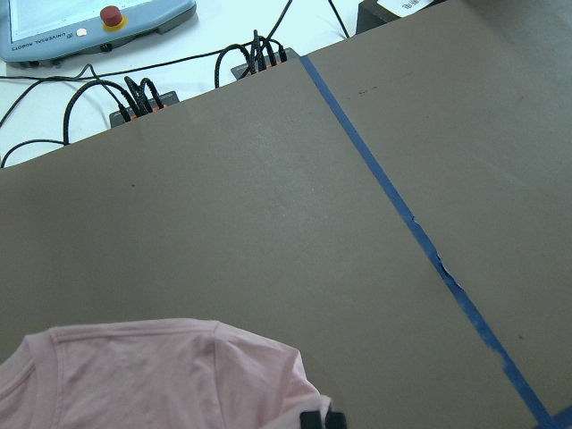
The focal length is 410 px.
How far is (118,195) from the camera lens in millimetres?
392

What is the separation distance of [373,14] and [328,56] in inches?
5.64

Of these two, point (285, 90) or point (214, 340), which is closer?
point (214, 340)

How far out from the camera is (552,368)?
0.301 metres

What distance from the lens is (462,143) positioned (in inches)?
15.65

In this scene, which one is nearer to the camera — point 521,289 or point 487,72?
point 521,289

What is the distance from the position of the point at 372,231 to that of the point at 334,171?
7.0 cm

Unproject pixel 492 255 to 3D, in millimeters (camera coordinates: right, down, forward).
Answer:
(171, 35, 344)

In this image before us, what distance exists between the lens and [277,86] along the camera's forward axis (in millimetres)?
445

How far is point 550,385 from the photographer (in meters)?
0.296

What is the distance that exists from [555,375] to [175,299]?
29.3 cm

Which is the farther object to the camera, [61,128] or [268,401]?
[61,128]

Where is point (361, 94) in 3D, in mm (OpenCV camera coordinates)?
(78, -125, 433)

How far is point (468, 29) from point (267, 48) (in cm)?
23.8

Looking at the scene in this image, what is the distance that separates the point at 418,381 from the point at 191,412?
167 millimetres

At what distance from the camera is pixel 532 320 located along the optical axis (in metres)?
0.318

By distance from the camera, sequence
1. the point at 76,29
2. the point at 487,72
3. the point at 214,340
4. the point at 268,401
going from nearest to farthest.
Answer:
the point at 268,401 < the point at 214,340 < the point at 487,72 < the point at 76,29

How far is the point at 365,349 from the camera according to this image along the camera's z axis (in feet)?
1.031

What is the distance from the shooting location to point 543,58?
44.4 centimetres

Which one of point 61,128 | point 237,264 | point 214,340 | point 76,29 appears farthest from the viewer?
point 76,29

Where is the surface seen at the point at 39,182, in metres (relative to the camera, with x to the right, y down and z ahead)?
(-0.241, -0.030, 0.402)

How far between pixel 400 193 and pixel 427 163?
43mm

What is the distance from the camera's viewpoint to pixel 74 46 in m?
0.607
